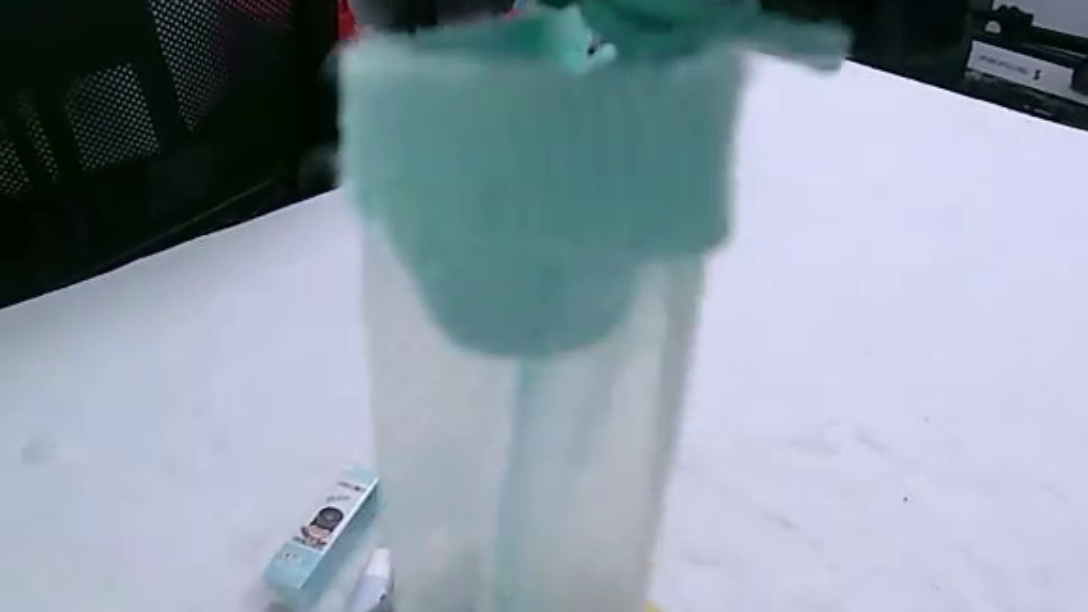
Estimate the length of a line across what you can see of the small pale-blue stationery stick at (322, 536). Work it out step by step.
Actual size ≈ 1.8 cm
Edge pixels: (306, 523), (347, 555)
Size in the image = sqrt((347 - 306)^2 + (555 - 523)^2) = 52 px
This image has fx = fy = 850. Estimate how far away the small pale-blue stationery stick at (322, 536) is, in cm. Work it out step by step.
Distance = focal length * actual size / size in the image = 850 * 1.8 / 52 = 29.4 cm
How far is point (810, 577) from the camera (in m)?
0.29
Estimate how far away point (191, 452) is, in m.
0.34
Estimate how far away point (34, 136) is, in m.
0.54
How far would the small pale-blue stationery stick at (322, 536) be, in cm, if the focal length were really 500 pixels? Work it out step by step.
Distance = focal length * actual size / size in the image = 500 * 1.8 / 52 = 17.3 cm
